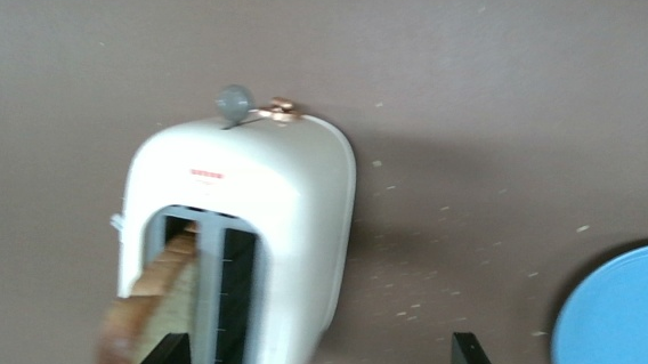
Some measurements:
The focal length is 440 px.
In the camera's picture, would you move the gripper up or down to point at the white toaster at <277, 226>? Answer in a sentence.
To aim directly at the white toaster at <277, 226>, the end effector must shift, in its own camera frame, up.
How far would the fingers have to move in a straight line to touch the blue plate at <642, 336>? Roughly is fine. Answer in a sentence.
The blue plate at <642, 336> is located 0.38 metres from the end effector's fingertips.
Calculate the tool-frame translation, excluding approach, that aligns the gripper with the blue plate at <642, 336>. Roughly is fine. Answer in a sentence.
The sideways and vertical offset from the gripper's axis to the blue plate at <642, 336> is 0.28 metres to the right and 0.11 metres down.
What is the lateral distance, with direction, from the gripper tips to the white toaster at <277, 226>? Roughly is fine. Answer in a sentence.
To line the gripper up with the white toaster at <277, 226>, it needs to move 0.03 metres to the left.
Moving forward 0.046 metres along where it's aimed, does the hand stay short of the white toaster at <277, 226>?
yes
